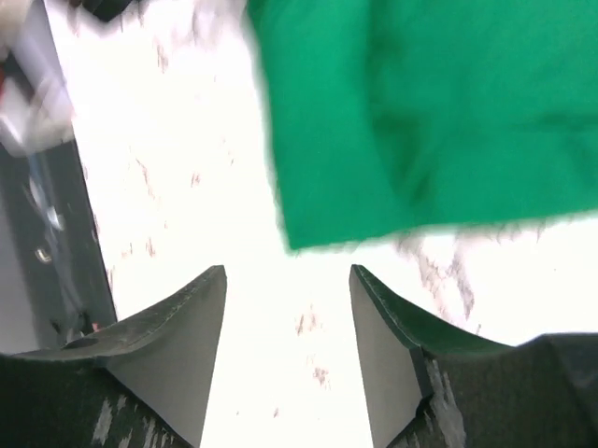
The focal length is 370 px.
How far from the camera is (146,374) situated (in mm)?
74

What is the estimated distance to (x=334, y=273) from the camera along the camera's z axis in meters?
0.250

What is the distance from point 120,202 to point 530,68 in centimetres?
30.7

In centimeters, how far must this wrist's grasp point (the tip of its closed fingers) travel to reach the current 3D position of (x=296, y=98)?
11.1

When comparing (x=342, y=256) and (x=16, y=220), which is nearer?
(x=342, y=256)

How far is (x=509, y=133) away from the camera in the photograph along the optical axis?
18.7 centimetres

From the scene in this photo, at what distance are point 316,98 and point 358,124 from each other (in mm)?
28

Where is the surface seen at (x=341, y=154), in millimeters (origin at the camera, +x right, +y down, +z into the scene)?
(23, -41, 211)

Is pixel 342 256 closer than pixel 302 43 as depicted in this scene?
No

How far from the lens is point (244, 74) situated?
0.248 metres

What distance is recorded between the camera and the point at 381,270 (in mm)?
237

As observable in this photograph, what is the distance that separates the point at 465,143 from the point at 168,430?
0.187 meters

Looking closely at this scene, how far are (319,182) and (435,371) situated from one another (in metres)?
0.168

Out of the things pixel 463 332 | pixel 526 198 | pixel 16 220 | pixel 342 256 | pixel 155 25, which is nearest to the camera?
pixel 463 332

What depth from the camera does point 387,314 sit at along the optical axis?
0.093 metres

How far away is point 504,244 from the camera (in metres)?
0.207

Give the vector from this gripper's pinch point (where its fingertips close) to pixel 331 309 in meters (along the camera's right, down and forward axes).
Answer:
(0.027, 0.039, 0.107)

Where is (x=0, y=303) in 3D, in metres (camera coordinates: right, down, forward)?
(-0.343, 0.089, 0.413)

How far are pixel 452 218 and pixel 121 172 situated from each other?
262mm

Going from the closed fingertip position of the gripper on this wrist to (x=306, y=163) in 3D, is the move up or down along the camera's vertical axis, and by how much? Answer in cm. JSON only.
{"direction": "up", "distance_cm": 5.6}

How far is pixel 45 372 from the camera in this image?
46mm

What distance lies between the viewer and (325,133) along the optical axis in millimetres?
210

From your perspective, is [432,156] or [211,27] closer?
[432,156]

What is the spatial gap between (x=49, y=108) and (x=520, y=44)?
204mm

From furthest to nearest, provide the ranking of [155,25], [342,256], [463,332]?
[155,25] → [342,256] → [463,332]

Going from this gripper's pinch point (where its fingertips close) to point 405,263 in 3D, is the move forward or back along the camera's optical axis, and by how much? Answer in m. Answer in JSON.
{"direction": "forward", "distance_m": 0.082}

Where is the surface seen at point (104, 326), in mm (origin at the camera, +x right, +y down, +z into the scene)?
(-193, 98, 354)
